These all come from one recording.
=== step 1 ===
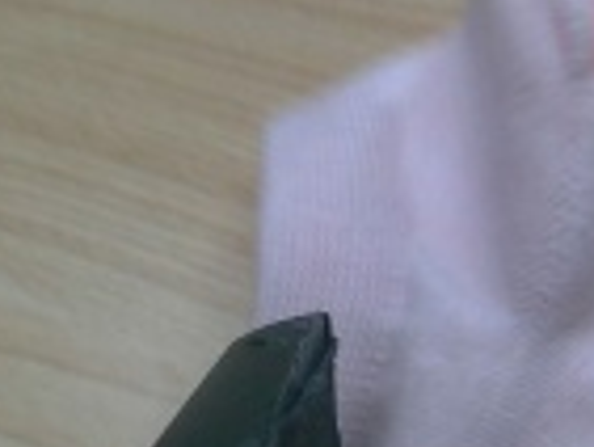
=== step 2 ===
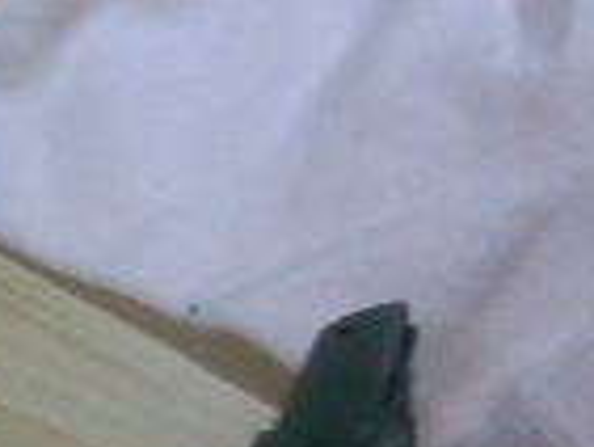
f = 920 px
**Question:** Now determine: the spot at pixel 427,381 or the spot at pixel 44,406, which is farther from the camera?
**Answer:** the spot at pixel 44,406

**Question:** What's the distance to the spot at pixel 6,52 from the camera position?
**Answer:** 153 mm

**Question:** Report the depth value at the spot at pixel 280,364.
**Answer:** 108 mm

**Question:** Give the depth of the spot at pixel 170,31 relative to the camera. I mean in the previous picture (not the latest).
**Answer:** 174 mm

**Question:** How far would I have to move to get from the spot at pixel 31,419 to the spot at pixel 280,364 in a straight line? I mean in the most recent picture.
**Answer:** 35 mm

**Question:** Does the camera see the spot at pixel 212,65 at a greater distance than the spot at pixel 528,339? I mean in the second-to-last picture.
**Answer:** yes

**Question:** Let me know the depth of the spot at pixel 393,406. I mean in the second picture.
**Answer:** 80 mm

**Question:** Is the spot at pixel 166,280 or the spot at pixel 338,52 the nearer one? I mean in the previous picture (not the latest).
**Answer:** the spot at pixel 166,280

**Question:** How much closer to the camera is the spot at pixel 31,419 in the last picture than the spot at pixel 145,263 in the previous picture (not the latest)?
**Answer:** 21 mm

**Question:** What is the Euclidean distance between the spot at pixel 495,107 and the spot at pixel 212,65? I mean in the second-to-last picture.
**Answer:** 67 mm

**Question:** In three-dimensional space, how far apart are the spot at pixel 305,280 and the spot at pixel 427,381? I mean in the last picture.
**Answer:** 19 mm

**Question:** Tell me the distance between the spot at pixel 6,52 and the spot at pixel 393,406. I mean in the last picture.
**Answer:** 98 mm

